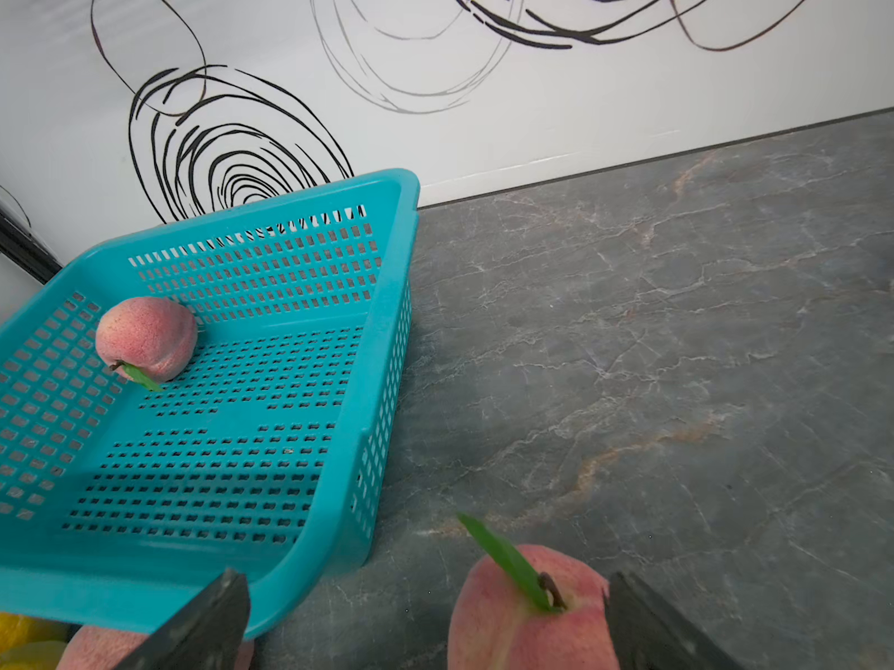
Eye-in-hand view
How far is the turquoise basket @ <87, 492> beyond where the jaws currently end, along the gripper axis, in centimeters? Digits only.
15.7
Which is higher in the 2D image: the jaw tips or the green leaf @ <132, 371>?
the green leaf @ <132, 371>
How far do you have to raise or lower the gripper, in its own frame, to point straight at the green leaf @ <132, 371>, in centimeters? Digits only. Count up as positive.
-8.6
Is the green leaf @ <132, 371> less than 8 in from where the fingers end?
no
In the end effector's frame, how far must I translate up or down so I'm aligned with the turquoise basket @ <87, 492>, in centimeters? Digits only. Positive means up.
-15.9
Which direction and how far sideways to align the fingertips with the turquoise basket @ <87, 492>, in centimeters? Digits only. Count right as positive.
-28.2
